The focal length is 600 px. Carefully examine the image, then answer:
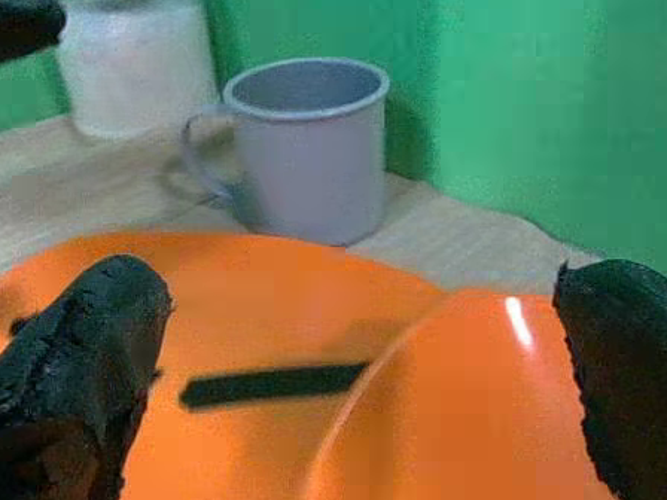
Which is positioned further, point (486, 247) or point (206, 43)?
point (206, 43)

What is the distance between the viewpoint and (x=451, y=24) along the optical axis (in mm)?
295

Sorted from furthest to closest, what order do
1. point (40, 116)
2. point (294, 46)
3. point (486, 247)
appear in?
point (40, 116) → point (294, 46) → point (486, 247)

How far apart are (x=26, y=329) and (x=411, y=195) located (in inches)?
11.21

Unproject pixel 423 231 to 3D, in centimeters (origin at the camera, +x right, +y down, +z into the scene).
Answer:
(4.6, -1.0, 31.2)

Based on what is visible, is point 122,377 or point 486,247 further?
point 486,247

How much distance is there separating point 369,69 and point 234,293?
13.4 cm

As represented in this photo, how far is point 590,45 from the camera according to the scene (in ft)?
0.830

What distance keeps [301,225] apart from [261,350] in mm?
80

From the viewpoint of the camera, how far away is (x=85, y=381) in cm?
6.8

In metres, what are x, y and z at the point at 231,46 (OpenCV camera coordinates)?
(-0.074, -0.147, 0.429)

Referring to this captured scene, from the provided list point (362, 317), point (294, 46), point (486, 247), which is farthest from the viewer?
point (294, 46)

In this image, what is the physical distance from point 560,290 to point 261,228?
0.217 metres

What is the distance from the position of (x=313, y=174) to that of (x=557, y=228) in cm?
12.6

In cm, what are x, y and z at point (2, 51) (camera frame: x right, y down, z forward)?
(-11.4, -6.8, 20.2)

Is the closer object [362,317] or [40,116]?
[362,317]

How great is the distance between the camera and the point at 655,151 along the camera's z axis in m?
0.253

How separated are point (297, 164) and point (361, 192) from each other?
0.039 m

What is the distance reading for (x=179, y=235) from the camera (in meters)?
0.297

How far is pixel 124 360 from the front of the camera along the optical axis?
0.080m

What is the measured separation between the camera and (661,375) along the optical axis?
0.072m

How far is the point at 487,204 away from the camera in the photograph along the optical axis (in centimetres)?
32.6

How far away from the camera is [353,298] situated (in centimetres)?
25.3
